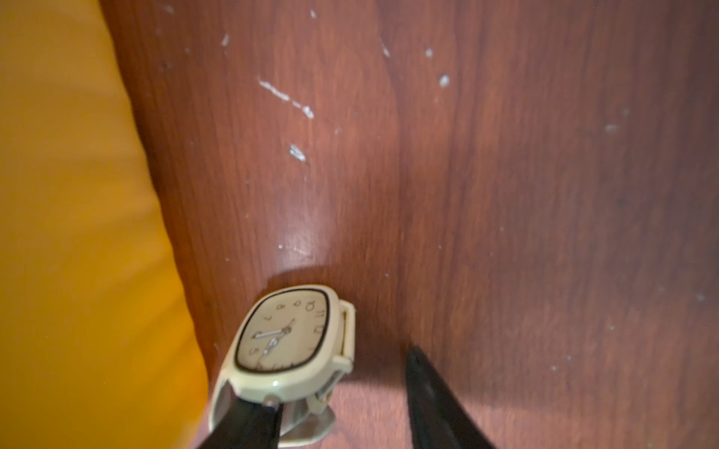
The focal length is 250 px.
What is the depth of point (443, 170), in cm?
7.5
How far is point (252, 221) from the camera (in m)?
0.086
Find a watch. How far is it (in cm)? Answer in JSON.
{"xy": [290, 354], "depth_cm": 6.9}
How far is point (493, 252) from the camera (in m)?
0.080
